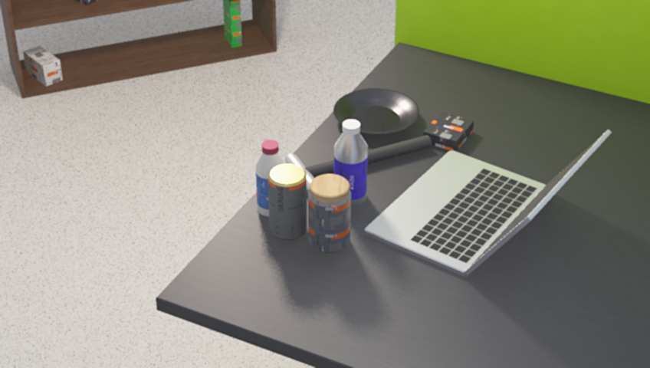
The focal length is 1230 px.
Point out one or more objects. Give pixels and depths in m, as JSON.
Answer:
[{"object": "bottle", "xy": [352, 160], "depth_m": 2.159}, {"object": "can", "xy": [287, 202], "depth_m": 2.084}]

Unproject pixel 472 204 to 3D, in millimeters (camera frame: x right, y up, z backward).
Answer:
(265, -37, -2204)

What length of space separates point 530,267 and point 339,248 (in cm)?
32.6

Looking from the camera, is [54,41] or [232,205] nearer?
[232,205]

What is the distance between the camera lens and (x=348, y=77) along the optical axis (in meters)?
4.143

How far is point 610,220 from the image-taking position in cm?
218.7

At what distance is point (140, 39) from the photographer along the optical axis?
4.331 meters

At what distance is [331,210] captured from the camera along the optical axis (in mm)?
2049

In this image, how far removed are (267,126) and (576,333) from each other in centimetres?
207.7

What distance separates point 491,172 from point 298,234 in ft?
1.327

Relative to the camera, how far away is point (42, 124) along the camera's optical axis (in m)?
3.902

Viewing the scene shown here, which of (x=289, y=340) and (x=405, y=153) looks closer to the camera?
(x=289, y=340)

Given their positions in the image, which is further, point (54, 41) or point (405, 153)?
point (54, 41)

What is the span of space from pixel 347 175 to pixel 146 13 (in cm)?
251.8

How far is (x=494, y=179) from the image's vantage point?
226.5cm

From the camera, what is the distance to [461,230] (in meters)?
2.141

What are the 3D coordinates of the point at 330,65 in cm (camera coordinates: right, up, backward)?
(2.0, 40.7, -421.0)

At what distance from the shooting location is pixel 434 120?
7.892 ft
